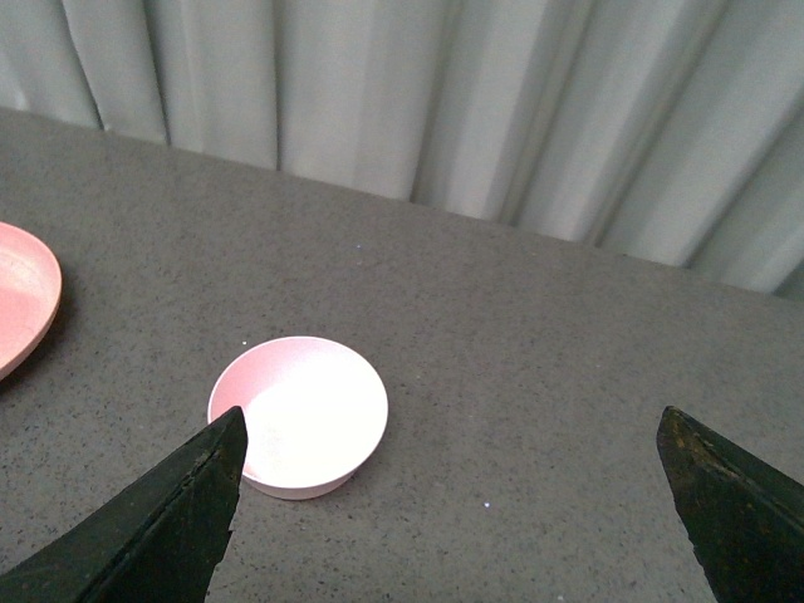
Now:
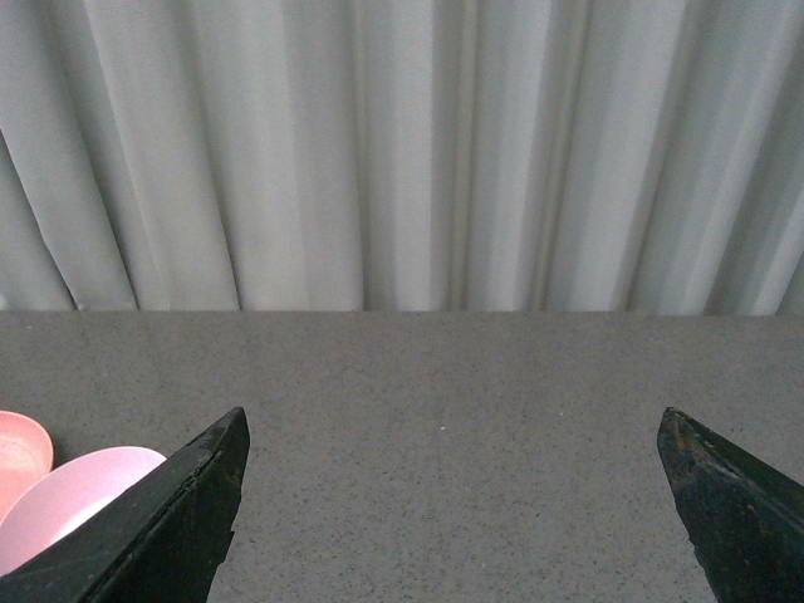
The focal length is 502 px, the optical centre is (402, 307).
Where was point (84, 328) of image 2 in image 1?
[109, 152]
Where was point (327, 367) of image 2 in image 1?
[360, 256]
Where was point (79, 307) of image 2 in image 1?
[105, 127]
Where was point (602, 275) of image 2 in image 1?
[678, 225]
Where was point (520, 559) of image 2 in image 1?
[525, 508]
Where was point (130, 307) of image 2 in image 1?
[160, 139]
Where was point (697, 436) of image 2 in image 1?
on the gripper
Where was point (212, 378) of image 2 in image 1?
[237, 240]
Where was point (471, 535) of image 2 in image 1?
[480, 472]
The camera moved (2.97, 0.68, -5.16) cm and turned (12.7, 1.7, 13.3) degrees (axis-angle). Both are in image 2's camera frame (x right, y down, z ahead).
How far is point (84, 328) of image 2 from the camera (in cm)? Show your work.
Same point in image 1: (109, 152)
Lens distortion: small
Without the rotation = (109, 152) rotated by (-12.7, -1.7, -13.3) degrees = (82, 337)
Parallax in y = 337 - 328 = 9 px, too small to triangulate
Depth by eye ≈ 66.9 cm
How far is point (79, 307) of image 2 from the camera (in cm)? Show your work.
Same point in image 1: (105, 127)
Lens distortion: small
Without the rotation = (105, 127) rotated by (-12.7, -1.7, -13.3) degrees = (76, 314)
Parallax in y = 314 - 307 = 7 px, too small to triangulate
Depth by eye ≈ 70.6 cm
